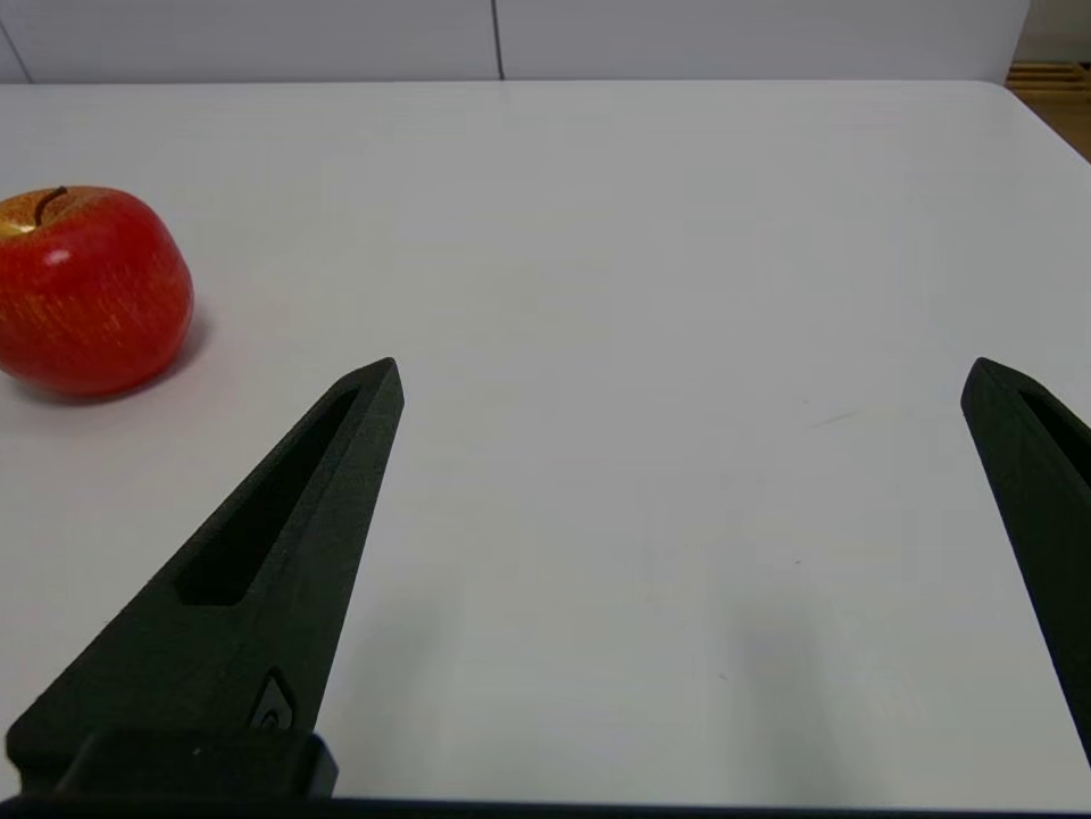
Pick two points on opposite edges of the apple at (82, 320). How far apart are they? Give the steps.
Physical span ≈ 7.9 cm
Edge pixels: (20, 195), (120, 394)
Span in the image = √((120 − 20)² + (394 − 195)²) = 223 px
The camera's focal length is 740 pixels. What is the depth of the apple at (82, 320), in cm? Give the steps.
Distance = focal length × physical span / span in the image = 740 × 7.9 / 223 = 26.2 cm
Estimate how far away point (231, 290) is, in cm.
34.1
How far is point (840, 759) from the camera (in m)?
0.168
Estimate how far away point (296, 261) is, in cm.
36.2
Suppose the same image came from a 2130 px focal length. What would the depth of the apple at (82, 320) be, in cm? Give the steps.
Distance = focal length × physical span / span in the image = 2130 × 7.9 / 223 = 75.5 cm
